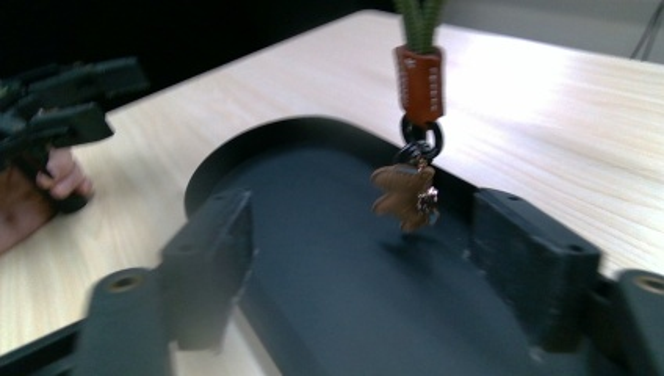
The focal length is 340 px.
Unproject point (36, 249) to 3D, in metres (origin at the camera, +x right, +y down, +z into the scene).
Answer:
(-0.238, 0.050, 0.273)

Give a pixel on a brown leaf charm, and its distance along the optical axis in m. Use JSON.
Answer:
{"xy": [404, 195], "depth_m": 0.208}

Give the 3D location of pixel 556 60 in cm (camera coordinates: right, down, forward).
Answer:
(26.0, -14.7, 39.0)

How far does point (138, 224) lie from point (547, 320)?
0.291 m

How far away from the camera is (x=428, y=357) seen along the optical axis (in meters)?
0.173

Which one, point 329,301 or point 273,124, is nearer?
point 329,301

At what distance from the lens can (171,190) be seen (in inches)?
12.05

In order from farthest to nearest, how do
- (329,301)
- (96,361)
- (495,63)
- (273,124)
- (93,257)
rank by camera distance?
(495,63) > (273,124) > (93,257) > (329,301) > (96,361)

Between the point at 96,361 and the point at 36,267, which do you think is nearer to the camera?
the point at 96,361

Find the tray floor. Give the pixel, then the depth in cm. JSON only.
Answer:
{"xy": [313, 242], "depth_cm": 23.9}

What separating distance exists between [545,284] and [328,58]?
1.511ft

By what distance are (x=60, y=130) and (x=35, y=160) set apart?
0.279ft

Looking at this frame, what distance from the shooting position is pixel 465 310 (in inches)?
7.38

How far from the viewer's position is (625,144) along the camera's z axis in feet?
0.891

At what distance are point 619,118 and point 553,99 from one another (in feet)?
0.183

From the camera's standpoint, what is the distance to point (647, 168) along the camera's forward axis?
0.250m

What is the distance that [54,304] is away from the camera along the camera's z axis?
0.230 m

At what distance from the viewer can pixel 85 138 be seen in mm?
215

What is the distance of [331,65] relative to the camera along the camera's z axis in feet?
1.513
